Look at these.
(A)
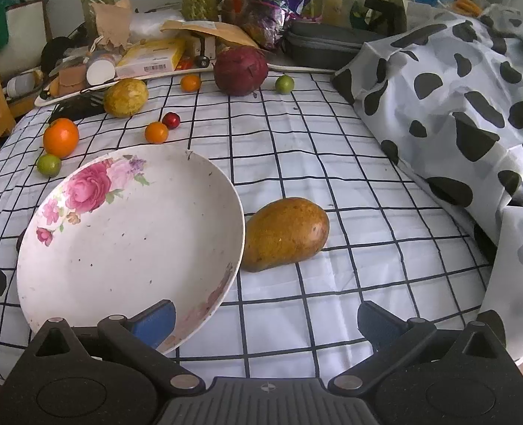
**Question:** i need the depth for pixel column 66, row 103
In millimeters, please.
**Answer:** The depth is 362 millimeters.

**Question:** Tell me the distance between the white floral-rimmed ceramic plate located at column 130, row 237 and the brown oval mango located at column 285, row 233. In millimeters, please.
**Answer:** They're about 131 millimeters apart.

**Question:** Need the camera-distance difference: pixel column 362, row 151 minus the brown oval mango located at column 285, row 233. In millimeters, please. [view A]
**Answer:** The gap is 113 millimeters.

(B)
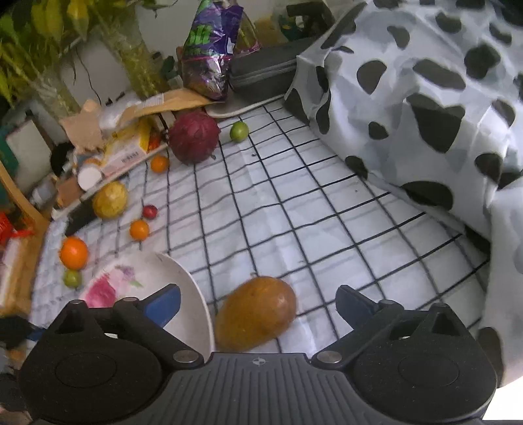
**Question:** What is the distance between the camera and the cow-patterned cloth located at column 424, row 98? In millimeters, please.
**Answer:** Estimated at 180 millimeters.

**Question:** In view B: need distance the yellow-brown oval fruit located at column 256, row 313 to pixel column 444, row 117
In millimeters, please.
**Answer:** Close to 230 millimeters.

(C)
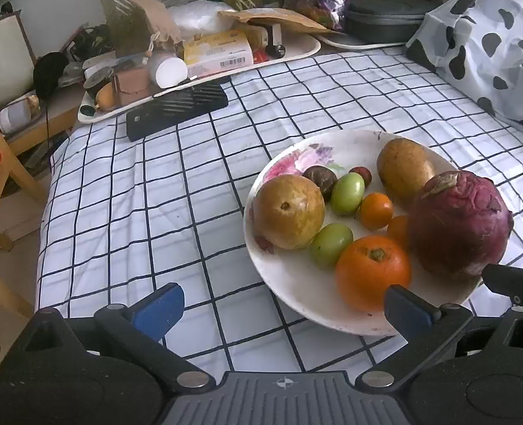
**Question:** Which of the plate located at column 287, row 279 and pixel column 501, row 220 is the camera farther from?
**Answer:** Farther: the plate located at column 287, row 279

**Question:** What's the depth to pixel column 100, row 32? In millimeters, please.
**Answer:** Looks like 636 millimeters.

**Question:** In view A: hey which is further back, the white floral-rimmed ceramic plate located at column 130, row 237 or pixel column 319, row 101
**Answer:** That would be pixel column 319, row 101.

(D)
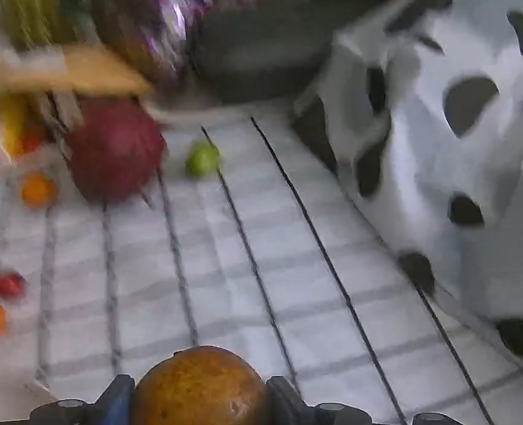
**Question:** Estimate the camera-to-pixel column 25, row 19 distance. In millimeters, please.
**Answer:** The camera is 441 millimeters from pixel column 25, row 19.

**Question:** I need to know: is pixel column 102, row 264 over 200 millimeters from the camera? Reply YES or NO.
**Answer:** YES

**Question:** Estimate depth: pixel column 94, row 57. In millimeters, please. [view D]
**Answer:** I'd estimate 424 millimeters.

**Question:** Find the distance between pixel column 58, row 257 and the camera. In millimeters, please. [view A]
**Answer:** Somewhere near 197 millimeters.

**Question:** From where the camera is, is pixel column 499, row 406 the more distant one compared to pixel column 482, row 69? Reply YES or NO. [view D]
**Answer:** NO

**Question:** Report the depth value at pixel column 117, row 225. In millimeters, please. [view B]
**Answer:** Approximately 335 millimeters.

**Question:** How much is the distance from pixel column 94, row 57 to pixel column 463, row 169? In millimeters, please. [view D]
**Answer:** Roughly 353 millimeters in a straight line.

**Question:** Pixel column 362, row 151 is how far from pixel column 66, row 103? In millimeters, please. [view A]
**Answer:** They're about 466 millimeters apart.

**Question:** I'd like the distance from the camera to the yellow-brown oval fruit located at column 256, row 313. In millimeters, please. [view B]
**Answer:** Roughly 169 millimeters from the viewpoint.

